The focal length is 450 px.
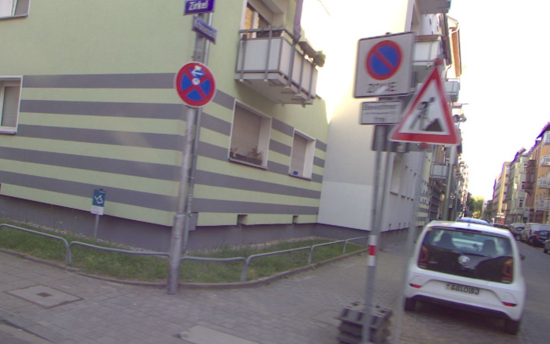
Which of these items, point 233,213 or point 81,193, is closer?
point 81,193

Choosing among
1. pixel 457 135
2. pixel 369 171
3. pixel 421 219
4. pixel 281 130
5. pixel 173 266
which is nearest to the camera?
pixel 457 135

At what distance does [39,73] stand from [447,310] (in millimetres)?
9730

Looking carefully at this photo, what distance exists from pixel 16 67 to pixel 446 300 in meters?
10.3

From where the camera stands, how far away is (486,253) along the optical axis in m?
6.80

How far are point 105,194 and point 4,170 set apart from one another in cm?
385

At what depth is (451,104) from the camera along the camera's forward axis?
427 cm

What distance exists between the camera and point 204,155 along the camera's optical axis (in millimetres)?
9126

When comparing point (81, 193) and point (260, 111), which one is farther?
point (260, 111)

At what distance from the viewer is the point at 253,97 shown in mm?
11016

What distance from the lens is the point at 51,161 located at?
9588mm

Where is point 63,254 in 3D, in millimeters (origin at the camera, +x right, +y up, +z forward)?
(-3477, -1303, 6960)

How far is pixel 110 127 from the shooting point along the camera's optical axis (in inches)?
355

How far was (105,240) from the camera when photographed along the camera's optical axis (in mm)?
9006

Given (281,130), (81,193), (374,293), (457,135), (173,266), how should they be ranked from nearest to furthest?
(457,135)
(173,266)
(374,293)
(81,193)
(281,130)

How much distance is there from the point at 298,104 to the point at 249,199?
2750mm

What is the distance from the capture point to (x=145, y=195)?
27.8 feet

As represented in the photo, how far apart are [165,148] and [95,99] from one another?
7.07ft

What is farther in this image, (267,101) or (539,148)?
(539,148)

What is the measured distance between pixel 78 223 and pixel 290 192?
21.7 feet

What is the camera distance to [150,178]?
27.7 ft

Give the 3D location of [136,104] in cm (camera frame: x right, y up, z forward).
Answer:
(-276, 128, 872)

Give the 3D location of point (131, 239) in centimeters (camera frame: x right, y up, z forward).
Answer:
(-290, -132, 874)
